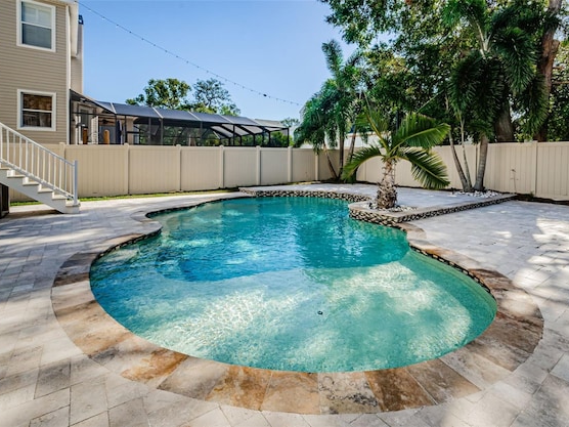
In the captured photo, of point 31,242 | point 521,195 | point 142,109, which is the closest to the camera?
point 31,242

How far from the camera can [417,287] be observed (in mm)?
4193

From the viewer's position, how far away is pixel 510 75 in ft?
31.2

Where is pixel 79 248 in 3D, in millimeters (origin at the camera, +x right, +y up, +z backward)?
(-2918, -497, -4991)

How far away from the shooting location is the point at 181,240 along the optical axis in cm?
646

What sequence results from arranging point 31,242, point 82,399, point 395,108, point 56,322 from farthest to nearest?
point 395,108 > point 31,242 > point 56,322 > point 82,399

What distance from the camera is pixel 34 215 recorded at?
7.50 m

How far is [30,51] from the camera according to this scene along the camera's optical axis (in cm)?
1086

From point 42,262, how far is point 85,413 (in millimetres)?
3224

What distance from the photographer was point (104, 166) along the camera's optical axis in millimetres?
11176

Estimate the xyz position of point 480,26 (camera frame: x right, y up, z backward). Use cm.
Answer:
(577, 551, -991)

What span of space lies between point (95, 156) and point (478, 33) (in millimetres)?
12320

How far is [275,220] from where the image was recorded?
860 centimetres

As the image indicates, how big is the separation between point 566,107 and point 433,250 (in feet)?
32.5

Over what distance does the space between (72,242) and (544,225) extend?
8.48 metres

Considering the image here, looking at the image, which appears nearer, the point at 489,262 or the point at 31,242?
the point at 489,262

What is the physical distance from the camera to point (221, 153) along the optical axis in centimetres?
1363

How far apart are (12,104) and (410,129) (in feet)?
38.0

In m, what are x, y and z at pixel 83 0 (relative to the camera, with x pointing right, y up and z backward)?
(-7.47, 7.92, -13.04)

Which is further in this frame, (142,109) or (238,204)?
(142,109)

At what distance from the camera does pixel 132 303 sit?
3.74 meters

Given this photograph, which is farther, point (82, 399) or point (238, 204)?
point (238, 204)

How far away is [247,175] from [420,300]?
1141cm
